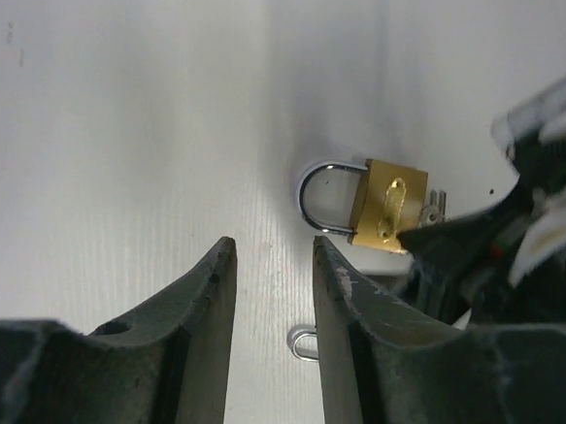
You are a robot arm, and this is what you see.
Before I do anything, I need to know how wide the padlock is. A rough figure will do.
Answer: 64 millimetres
How long is the padlock please? A rough figure will do.
Answer: 96 millimetres
Tell me how far into the scene the padlock sits, measured from the camera. A rough figure will do.
Answer: 313 millimetres
